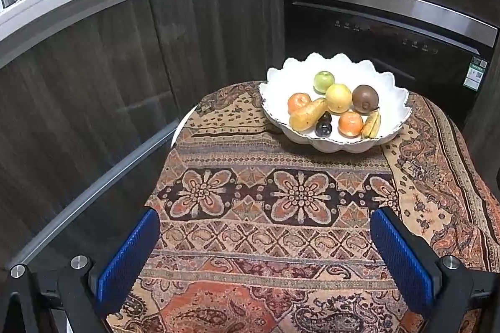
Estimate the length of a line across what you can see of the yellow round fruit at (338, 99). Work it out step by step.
Physical span ≈ 5.7 cm
Edge pixels: (338, 83), (338, 113)
Span in pixels = 113 - 83 = 30 px
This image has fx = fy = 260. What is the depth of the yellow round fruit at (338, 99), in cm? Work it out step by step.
Depth = focal length × physical span / span in pixels = 260 × 5.7 / 30 = 49.4 cm
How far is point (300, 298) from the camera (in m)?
0.253
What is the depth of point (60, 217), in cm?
39.5
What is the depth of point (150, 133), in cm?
55.0
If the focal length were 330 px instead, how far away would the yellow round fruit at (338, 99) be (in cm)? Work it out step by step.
Depth = focal length × physical span / span in pixels = 330 × 5.7 / 30 = 62.7 cm
